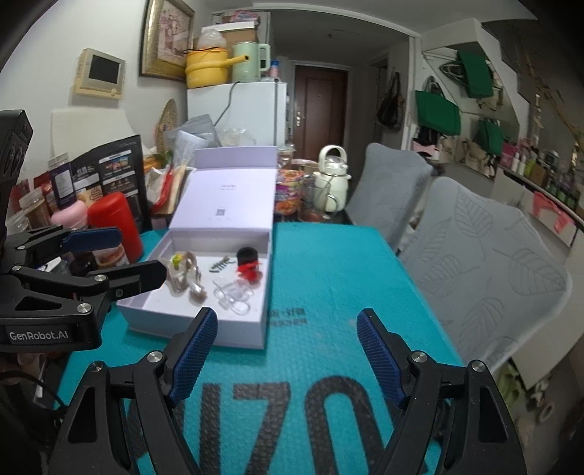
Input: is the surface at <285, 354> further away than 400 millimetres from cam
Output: no
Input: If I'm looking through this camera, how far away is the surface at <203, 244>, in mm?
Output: Maybe 449 millimetres.
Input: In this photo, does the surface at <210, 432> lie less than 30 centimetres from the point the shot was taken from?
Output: yes
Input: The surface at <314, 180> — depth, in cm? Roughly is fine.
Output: Looks like 59 centimetres.
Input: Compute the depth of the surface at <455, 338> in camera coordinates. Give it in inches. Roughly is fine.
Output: I'd estimate 13 inches.
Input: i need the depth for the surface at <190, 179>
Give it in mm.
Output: 539 millimetres from the camera.
